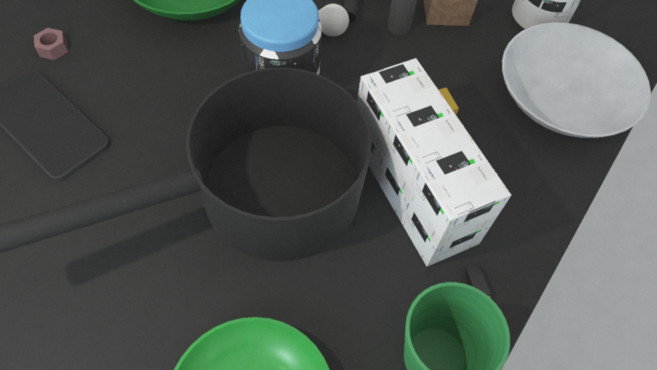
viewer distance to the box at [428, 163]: 51 cm
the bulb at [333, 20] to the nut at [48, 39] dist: 34 cm
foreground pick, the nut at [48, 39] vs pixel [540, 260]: pixel [540, 260]
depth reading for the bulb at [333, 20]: 69 cm
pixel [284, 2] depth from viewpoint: 58 cm
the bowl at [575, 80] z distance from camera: 70 cm
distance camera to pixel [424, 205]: 52 cm
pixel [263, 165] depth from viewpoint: 62 cm
